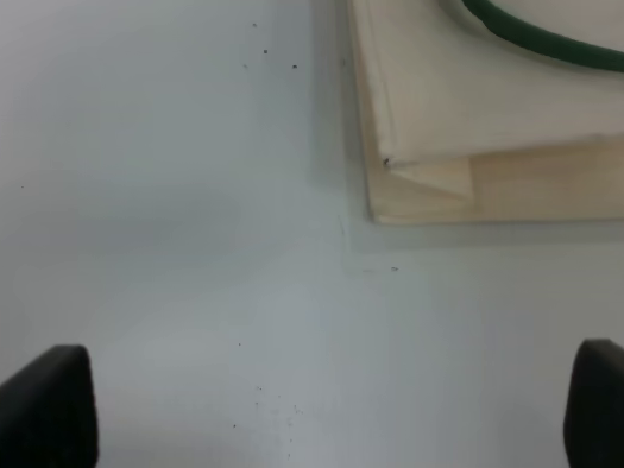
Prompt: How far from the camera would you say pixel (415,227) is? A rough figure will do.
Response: 419 mm.

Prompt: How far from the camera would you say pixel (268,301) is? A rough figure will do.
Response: 392 mm.

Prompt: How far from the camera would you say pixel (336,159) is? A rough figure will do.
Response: 441 mm.

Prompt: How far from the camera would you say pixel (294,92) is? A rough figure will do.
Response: 468 mm.

